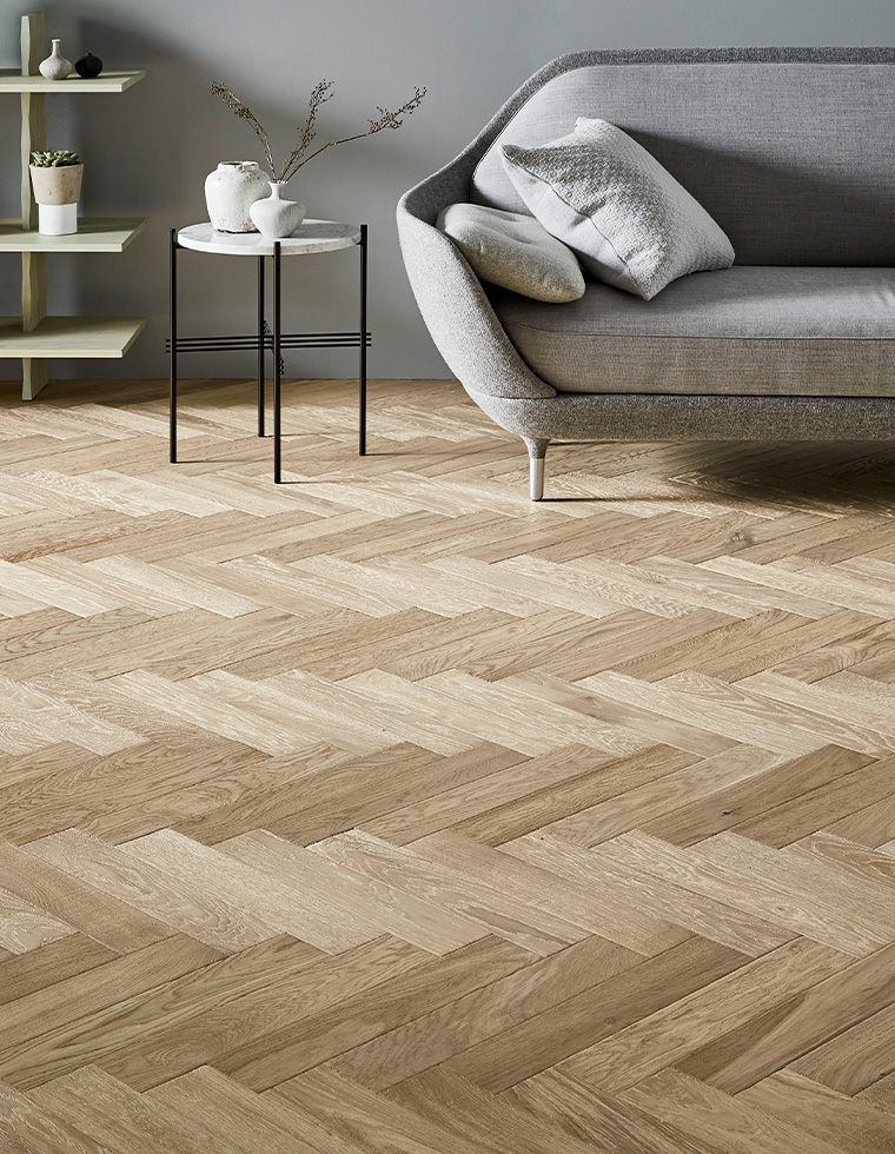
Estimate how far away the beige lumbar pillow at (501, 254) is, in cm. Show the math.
Edges: (436, 222), (583, 277)
True size ~ 32.3 cm
Apparent size = sqrt((583 - 436)**2 + (277 - 222)**2) = 157 px
Focal length ~ 1490 px
Depth = focal length * true size / apparent size = 1490 * 32.3 / 157 = 306.5 cm
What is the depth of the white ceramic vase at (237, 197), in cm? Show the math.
Edges: (237, 161), (237, 233)
True size ~ 16.6 cm
Apparent size = 233 - 161 = 72 px
Depth = focal length * true size / apparent size = 1490 * 16.6 / 72 = 343.5 cm
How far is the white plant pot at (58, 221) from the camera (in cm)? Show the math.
Edges: (38, 219), (77, 219)
True size ~ 10.7 cm
Apparent size = 77 - 38 = 39 px
Depth = focal length * true size / apparent size = 1490 * 10.7 / 39 = 408.8 cm
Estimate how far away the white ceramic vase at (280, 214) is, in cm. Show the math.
Edges: (269, 182), (301, 224)
True size ~ 11.9 cm
Apparent size = sqrt((301 - 269)**2 + (224 - 182)**2) = 53 px
Depth = focal length * true size / apparent size = 1490 * 11.9 / 53 = 334.5 cm
